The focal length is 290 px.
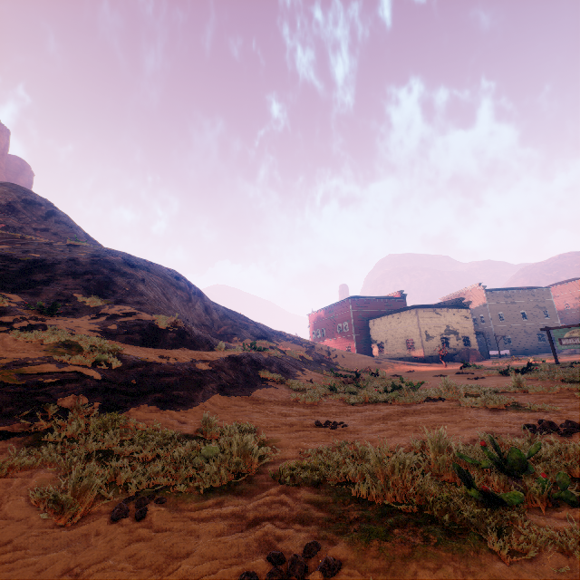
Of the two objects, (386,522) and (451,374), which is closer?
(386,522)

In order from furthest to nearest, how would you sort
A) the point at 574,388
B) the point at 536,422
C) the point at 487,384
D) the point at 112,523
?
the point at 487,384
the point at 574,388
the point at 536,422
the point at 112,523

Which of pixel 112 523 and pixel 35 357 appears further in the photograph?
pixel 35 357

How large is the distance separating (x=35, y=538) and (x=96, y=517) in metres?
0.40

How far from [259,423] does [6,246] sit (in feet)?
57.4

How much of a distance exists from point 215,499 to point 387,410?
4.81m

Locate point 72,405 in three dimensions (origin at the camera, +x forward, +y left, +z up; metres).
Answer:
(5.07, 3.80, -2.02)

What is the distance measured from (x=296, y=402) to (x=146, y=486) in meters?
5.59

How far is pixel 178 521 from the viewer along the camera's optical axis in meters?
2.33

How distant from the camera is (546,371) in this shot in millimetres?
12352

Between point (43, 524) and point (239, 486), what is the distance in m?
1.60

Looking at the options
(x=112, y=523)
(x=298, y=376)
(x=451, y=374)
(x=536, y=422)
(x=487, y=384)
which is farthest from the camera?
(x=451, y=374)

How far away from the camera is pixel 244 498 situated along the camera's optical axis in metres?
2.69

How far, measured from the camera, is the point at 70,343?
7172mm

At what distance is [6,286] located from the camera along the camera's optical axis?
11.0 m

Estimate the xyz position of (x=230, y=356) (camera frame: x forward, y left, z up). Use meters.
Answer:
(10.58, 2.17, -2.43)

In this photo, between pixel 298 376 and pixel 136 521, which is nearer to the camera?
pixel 136 521

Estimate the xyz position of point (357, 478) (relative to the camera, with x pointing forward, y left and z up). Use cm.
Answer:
(288, -67, -188)

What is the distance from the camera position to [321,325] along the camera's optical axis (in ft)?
187

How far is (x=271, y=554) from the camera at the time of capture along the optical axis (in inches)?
71.6

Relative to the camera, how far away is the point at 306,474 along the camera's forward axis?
2916 millimetres

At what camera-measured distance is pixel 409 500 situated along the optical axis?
2.36 metres

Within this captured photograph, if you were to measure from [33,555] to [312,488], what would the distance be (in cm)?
212
